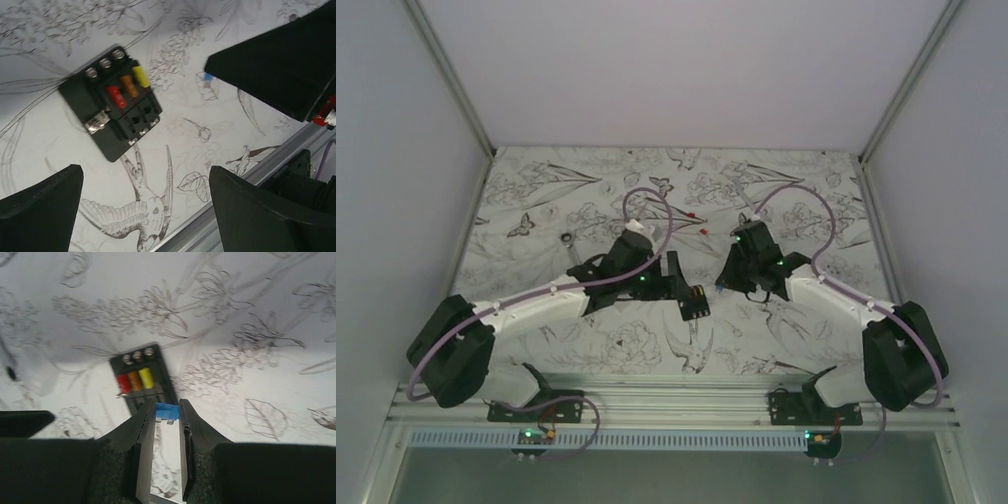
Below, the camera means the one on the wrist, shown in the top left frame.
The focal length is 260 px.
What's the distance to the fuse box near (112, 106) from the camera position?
21.4cm

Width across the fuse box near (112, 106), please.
6.9cm

